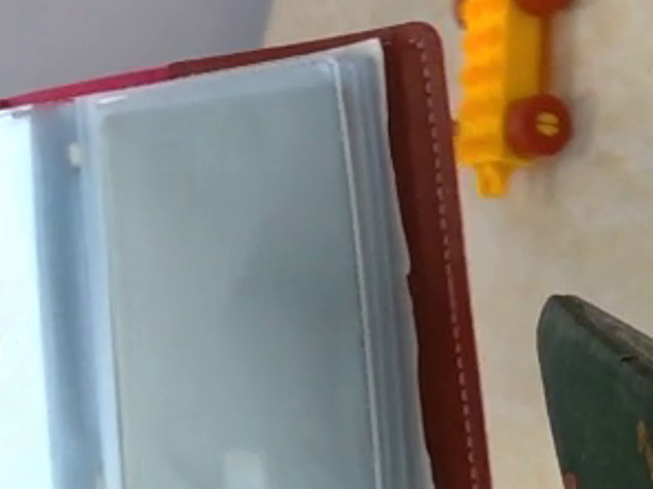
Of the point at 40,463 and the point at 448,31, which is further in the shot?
the point at 448,31

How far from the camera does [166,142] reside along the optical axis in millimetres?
188

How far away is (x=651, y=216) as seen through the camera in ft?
1.209

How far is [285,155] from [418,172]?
2.5cm

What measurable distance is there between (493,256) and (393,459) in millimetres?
294

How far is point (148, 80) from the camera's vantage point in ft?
0.625

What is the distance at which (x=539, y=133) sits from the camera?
0.408 meters

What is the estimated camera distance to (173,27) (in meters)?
0.795

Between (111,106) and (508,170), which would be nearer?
(111,106)

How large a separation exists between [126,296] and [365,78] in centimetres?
6.5

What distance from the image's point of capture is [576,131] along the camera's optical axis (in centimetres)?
41.3

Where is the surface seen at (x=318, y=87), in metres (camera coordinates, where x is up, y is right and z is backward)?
(0.030, -0.002, -0.177)

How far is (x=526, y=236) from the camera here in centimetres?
44.0

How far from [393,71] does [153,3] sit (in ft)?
2.123

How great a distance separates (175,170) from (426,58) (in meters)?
0.054

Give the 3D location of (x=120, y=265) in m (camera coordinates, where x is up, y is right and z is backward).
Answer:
(-0.004, -0.042, -0.193)

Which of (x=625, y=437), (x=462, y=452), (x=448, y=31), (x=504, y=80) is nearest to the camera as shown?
(x=625, y=437)

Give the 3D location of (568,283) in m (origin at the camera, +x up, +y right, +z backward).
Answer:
(-0.016, 0.101, -0.410)

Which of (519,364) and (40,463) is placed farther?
(519,364)

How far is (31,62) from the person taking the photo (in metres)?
0.761

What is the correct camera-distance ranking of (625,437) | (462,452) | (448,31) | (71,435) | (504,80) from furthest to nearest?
(448,31)
(504,80)
(71,435)
(462,452)
(625,437)

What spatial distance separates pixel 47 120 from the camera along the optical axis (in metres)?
0.196
